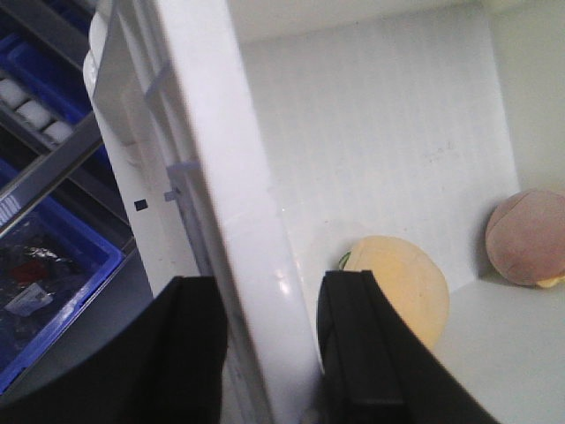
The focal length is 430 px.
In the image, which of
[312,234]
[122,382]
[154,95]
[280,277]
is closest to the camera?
[122,382]

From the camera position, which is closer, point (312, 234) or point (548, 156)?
point (312, 234)

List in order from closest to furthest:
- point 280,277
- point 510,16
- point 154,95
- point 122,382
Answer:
point 122,382 → point 280,277 → point 154,95 → point 510,16

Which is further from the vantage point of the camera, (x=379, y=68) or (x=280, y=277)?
(x=379, y=68)

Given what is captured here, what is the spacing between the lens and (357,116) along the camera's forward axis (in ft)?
1.222

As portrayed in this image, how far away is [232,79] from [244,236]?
0.117ft

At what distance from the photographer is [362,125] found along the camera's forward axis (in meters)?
0.374

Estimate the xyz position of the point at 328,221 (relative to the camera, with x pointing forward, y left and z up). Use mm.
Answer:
(354, -46, -23)

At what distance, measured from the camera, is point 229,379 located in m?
0.184

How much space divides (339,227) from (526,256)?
0.167 metres

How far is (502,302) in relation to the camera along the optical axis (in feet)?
1.207

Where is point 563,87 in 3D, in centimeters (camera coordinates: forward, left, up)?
(38.9, -25.8, 9.4)

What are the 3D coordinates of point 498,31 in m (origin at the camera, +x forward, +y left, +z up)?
(0.420, -0.216, 0.155)

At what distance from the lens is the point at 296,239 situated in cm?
34.1

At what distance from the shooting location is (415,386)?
2.74 inches

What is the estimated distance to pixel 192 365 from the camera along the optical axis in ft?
0.260

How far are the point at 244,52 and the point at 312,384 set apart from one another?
267 millimetres

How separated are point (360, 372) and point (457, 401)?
0.049 ft

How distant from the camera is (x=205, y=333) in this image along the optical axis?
0.089 metres

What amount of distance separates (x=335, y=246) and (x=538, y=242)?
17.6 centimetres

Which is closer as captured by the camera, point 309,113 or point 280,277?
point 280,277

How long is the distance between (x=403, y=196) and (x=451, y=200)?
5.5 centimetres

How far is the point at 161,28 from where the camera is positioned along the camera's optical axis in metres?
0.095
